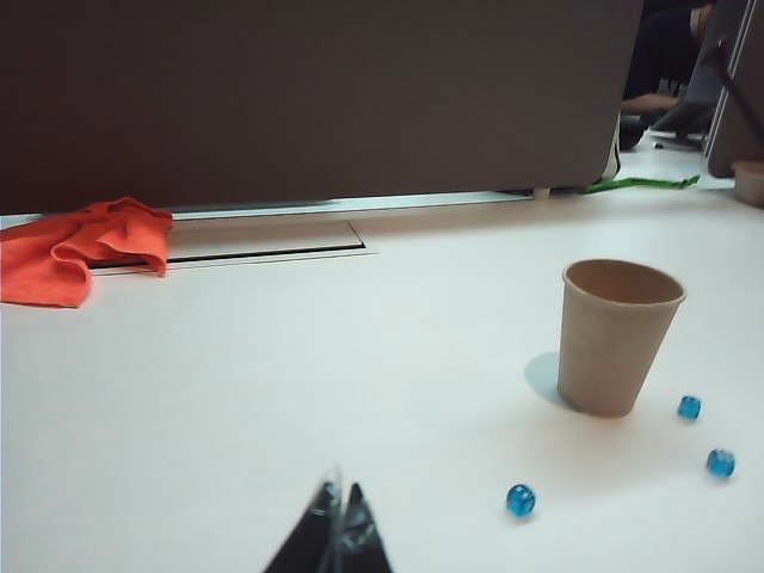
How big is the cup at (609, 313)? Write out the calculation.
Physical span ≈ 10.6 cm
Opposite edges: (568, 401), (633, 264)
Span in pixels = √((633 − 568)² + (401 − 264)²) = 152 px
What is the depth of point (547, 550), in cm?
27.5
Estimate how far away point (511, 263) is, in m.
0.60
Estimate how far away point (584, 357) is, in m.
0.35
